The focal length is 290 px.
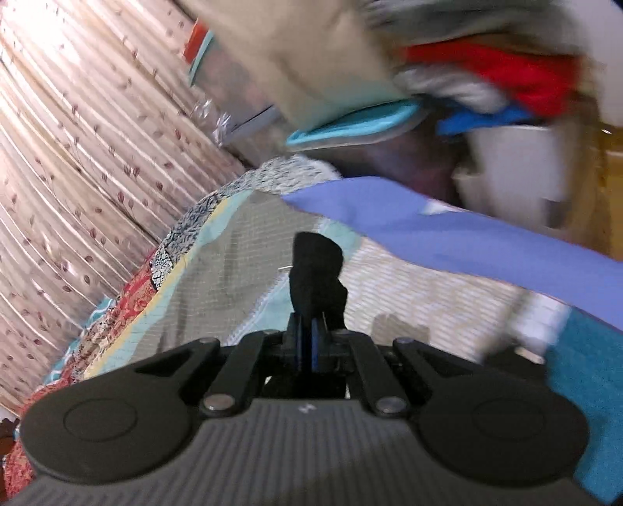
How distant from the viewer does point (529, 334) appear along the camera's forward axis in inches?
8.27

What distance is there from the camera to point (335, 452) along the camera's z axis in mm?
43

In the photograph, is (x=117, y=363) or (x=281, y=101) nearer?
(x=281, y=101)

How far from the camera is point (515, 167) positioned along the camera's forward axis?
0.963 ft

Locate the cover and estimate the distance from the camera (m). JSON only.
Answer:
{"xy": [234, 257], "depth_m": 0.617}

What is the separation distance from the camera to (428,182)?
1.505 ft

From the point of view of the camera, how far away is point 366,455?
0.04 m

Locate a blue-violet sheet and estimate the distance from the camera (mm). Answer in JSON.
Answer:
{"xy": [448, 238], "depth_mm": 370}

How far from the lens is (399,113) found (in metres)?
0.37

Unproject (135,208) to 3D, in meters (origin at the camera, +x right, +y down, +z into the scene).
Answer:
(-0.764, -0.186, 1.142)

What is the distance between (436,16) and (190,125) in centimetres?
122.2

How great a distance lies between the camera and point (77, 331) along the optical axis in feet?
3.45

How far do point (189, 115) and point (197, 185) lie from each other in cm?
33.5

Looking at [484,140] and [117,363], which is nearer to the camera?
[484,140]

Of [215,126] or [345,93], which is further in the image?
[215,126]

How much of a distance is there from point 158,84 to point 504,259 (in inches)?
55.07

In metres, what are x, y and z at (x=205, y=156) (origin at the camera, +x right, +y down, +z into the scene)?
(-0.465, -0.435, 1.251)

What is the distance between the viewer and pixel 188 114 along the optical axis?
45.14 inches

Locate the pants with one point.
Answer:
(317,273)

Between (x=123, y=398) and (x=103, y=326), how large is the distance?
109.2 cm
